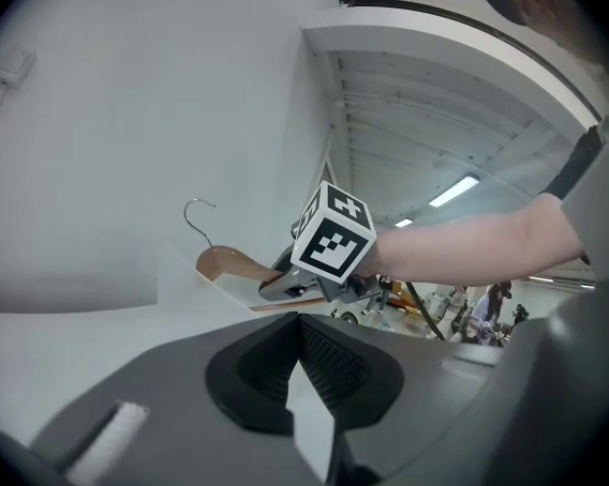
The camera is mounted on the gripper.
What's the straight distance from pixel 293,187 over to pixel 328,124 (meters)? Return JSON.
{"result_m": 1.07}
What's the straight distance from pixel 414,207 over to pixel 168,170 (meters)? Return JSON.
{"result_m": 4.58}
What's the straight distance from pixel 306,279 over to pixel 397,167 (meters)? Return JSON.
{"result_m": 2.99}
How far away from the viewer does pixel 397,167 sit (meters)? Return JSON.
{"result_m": 2.37}
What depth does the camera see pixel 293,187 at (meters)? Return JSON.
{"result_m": 1.36}
